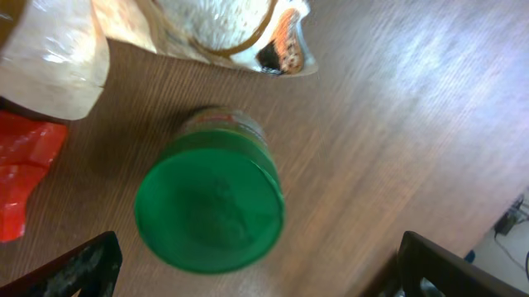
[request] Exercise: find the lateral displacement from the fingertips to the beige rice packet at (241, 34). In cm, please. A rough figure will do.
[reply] 1cm left
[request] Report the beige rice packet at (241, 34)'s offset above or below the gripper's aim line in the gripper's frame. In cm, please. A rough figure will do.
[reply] 7cm up
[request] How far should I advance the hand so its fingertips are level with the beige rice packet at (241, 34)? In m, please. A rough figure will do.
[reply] 0.07m
